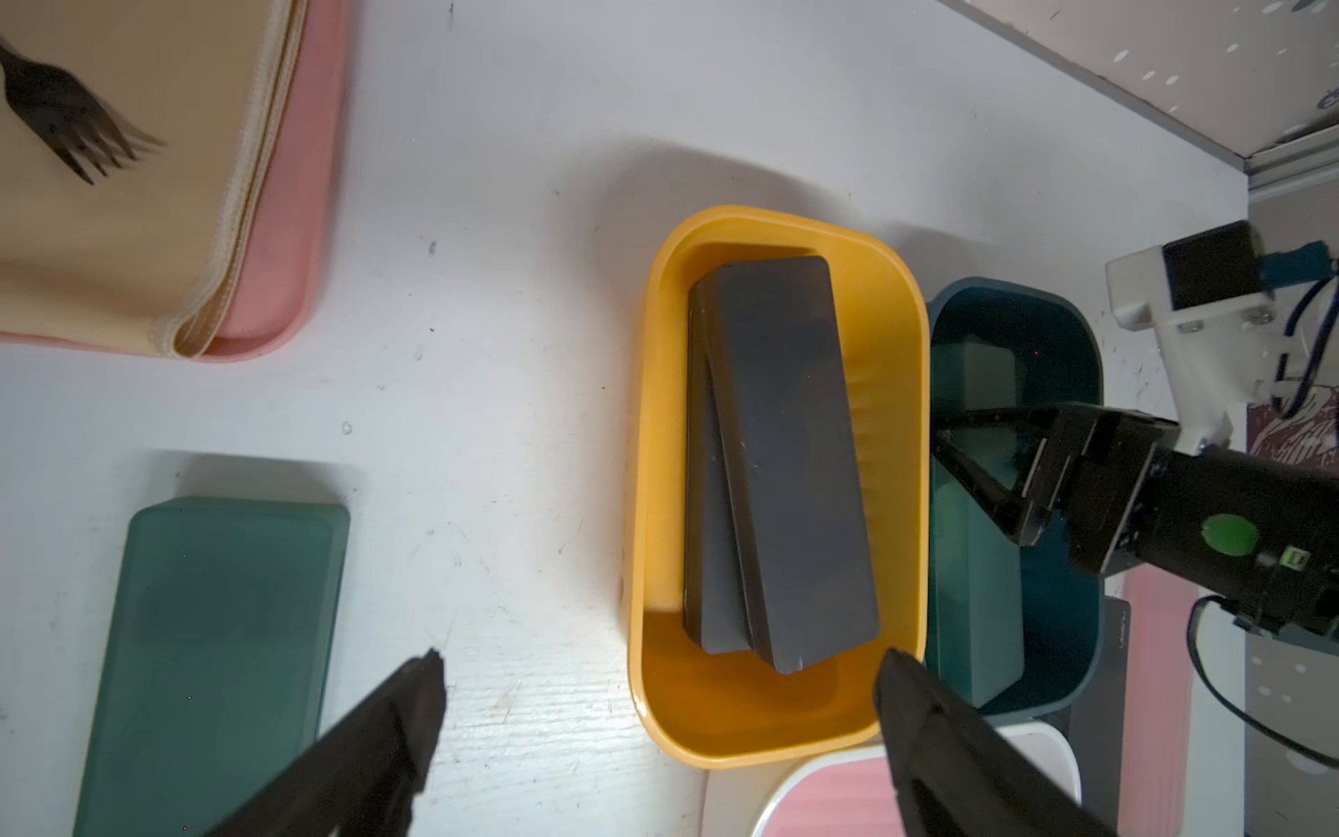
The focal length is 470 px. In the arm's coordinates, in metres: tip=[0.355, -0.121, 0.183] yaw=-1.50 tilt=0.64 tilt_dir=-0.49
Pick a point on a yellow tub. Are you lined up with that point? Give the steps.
Yellow tub: pixel (722, 713)
Where the gripper would land if it went straight down: (546, 530)
Offset right in the image ≈ 0.080 m
Offset up in the image ≈ -0.082 m
Image right, in the arm's axes = (cos(yaw), sin(yaw)) = (cos(-1.50), sin(-1.50)) = (0.071, -0.997)
Image up, in the arm's axes = (-sin(yaw), cos(yaw)) = (0.997, 0.071)
Move = offset right * image right + offset up * image up = 0.080 * (0.071, -0.997) + (-0.082) * (0.997, 0.071) = (-0.076, -0.086) m
Target = tip + move = (0.355, -0.121) + (-0.076, -0.086) = (0.279, -0.207) m
Distance to move = sqrt((-0.076)^2 + (-0.086)^2) = 0.115 m
Lined up (within 0.02 m)? 0.115 >= 0.02, so no
